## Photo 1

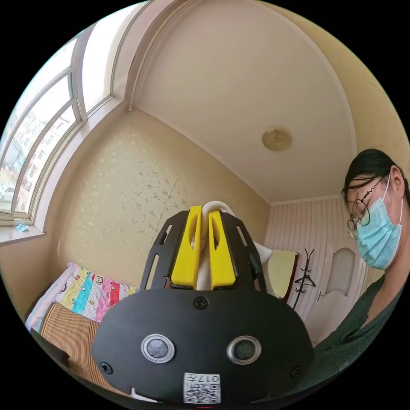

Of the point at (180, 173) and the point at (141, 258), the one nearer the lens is the point at (141, 258).
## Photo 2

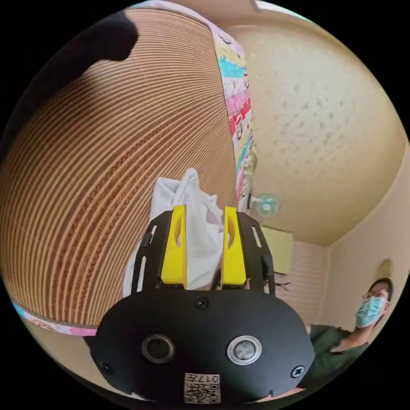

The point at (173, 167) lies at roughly 0.3 meters from the camera.
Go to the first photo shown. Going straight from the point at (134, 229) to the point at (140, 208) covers 0.3 meters.
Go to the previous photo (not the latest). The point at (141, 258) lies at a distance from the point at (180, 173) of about 1.6 meters.
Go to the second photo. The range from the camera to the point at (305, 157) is 1.2 meters.
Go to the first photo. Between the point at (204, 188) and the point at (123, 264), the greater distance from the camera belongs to the point at (204, 188).
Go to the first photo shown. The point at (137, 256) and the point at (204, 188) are 1.7 meters apart.
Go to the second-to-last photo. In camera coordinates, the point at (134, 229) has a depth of 1.6 meters.
